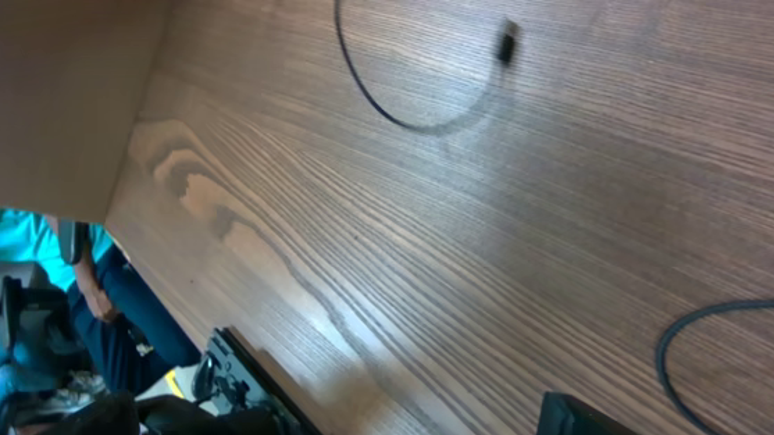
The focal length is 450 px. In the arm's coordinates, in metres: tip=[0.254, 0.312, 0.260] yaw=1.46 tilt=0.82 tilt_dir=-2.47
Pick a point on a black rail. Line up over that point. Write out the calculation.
Black rail: at (267, 399)
Going straight down, the gripper lands at: (584, 337)
Offset right in the picture ~ -0.291 m
Offset up in the picture ~ -0.076 m
Picture right, in the arm's axes = (cos(yaw), sin(yaw)) = (cos(1.46), sin(1.46)) = (0.111, 0.994)
Picture up, in the arm's axes = (-sin(yaw), cos(yaw)) = (-0.994, 0.111)
Move = offset right * picture right + offset up * picture up = -0.291 * (0.111, 0.994) + (-0.076) * (-0.994, 0.111) = (0.043, -0.298) m
Target = tip + move = (0.254, 0.312) + (0.043, -0.298) = (0.297, 0.014) m
Distance to move = sqrt(0.043**2 + (-0.298)**2) = 0.301 m
Lined up before the move (within 0.02 m)? 0.301 >= 0.02, so no
